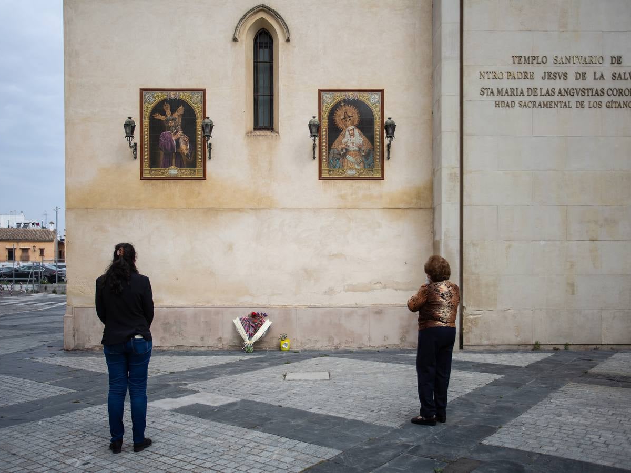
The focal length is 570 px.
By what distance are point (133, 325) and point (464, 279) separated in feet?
25.4

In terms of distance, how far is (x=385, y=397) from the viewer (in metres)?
7.74

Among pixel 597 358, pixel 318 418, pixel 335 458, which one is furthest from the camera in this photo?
pixel 597 358

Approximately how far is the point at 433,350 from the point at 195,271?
7.03 meters

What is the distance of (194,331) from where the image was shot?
12.1m

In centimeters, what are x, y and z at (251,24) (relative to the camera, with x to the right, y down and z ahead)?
(-139, -457, 1238)

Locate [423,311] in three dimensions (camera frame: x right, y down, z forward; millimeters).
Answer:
(1221, 851, 6491)

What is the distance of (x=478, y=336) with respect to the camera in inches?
462

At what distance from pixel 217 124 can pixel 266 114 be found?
115cm

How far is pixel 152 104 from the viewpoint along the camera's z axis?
1226 centimetres

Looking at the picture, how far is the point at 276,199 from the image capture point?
1225cm

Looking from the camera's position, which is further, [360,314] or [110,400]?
[360,314]

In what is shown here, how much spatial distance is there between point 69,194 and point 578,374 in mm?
10431

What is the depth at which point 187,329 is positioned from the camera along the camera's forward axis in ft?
39.7

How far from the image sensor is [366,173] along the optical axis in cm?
1222

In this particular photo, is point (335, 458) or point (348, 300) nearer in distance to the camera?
point (335, 458)

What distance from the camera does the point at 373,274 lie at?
12167mm

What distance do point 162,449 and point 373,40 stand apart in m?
9.58

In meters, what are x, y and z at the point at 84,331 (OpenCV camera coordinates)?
(-4.85, 2.01, 12.09)

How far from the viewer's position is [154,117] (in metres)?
12.2

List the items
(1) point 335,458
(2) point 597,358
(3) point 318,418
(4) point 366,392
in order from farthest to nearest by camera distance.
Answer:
(2) point 597,358 > (4) point 366,392 > (3) point 318,418 > (1) point 335,458

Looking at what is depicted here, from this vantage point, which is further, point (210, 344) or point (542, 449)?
point (210, 344)

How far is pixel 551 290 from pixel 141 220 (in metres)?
8.68
